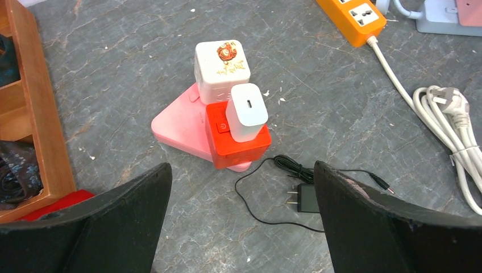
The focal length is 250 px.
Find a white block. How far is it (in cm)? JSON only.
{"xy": [246, 112], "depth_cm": 21.8}
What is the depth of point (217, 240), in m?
0.309
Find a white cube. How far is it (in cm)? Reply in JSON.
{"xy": [221, 68], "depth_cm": 27.8}
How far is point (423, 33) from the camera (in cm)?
39.2
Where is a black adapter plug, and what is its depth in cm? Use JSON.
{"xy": [307, 204], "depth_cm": 29.5}
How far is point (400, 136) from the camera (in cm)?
34.2
